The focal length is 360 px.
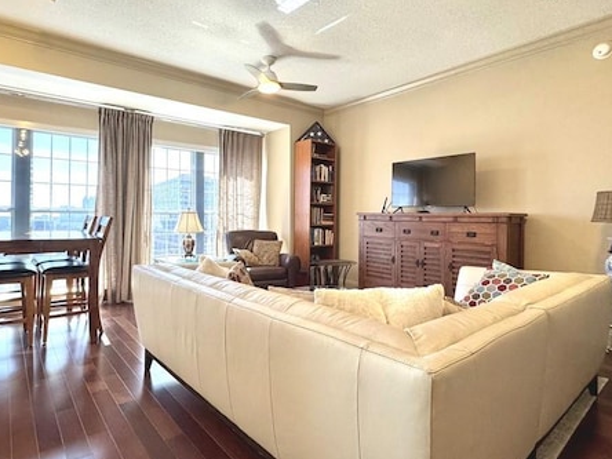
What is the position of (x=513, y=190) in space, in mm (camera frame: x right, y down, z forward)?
(2090, -411, 3947)

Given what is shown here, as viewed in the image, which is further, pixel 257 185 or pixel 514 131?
pixel 257 185

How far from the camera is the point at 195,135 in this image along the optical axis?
5121 millimetres

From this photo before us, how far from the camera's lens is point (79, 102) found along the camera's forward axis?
4027mm

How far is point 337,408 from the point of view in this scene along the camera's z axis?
113 centimetres

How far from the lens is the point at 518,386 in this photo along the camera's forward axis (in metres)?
1.34

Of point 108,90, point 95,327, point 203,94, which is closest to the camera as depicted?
point 95,327

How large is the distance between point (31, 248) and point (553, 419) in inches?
138

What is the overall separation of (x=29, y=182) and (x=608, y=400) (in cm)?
554

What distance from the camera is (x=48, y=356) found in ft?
8.76

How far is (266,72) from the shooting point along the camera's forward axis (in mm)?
3636

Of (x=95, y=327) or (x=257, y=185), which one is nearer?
(x=95, y=327)

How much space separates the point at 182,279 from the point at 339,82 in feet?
11.4

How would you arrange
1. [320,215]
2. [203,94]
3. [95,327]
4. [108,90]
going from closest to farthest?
1. [95,327]
2. [108,90]
3. [203,94]
4. [320,215]

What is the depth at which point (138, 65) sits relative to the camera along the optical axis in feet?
12.4

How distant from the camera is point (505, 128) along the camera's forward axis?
3.97 m

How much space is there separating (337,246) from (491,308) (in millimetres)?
4200

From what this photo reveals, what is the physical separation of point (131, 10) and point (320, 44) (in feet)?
5.68

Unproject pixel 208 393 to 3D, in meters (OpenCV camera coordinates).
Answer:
(-0.50, 0.81, 1.81)

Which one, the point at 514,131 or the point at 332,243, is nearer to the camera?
the point at 514,131

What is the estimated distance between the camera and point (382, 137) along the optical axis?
5.04 meters

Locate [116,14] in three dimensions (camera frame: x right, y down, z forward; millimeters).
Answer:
(-1611, -1823, 2844)

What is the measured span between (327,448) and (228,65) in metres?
3.86
